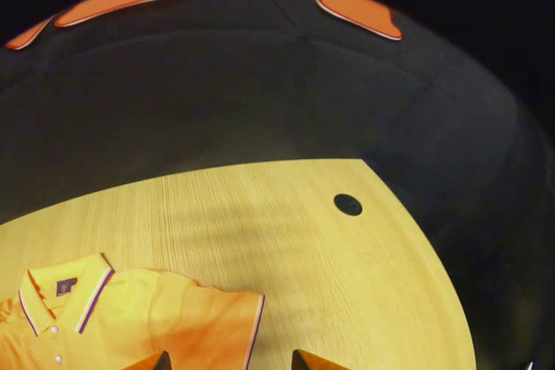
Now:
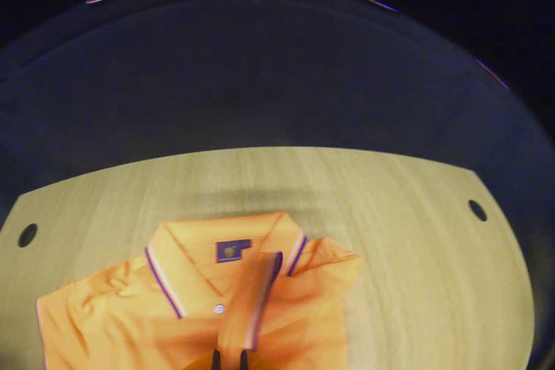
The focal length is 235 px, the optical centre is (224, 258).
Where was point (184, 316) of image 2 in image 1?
[38, 335]
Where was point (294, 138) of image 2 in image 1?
[128, 176]
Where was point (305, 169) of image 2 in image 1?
[132, 205]
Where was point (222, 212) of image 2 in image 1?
[63, 256]
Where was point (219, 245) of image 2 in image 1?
[58, 283]
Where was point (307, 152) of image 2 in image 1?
[142, 185]
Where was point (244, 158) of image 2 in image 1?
[89, 203]
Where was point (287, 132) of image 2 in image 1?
[119, 173]
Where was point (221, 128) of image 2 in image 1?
[68, 182]
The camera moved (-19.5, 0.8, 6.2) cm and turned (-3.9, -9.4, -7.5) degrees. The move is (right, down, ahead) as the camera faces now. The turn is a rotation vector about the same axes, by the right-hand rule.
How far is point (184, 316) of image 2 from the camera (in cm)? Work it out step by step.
Same point in image 1: (38, 335)
Lens distortion: too large to triangulate
Depth by eye: about 22.7 cm
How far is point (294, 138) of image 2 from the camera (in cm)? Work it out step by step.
Same point in image 1: (128, 176)
Lens distortion: too large to triangulate
Depth by eye: about 31.7 cm
